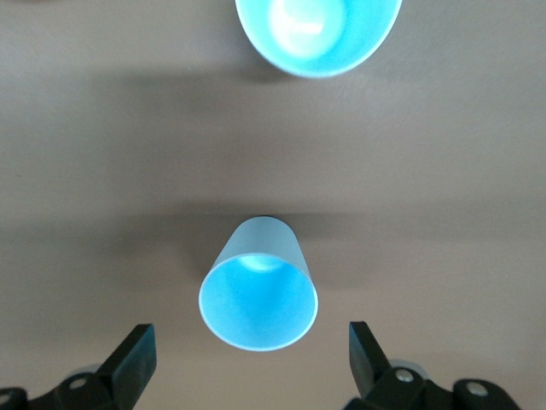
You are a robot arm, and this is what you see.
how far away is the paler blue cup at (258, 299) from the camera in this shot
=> 0.275 metres
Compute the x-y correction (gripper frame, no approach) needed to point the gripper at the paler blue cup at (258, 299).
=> left 0.002 metres, down 0.031 metres
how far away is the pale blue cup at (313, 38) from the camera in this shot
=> 0.229 metres
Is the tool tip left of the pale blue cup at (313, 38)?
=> yes
